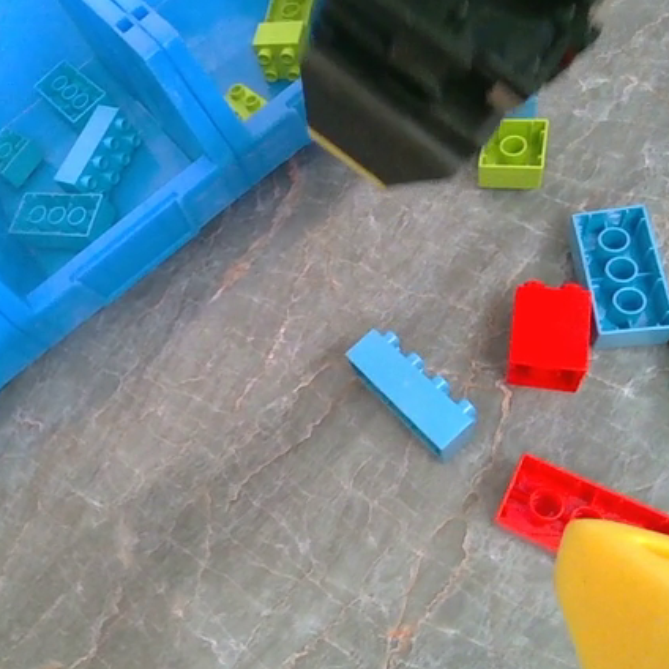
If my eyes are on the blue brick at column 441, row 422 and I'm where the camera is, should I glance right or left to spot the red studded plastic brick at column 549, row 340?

right

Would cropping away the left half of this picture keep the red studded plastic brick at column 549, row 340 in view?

yes

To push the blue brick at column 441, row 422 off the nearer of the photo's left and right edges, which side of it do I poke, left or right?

left

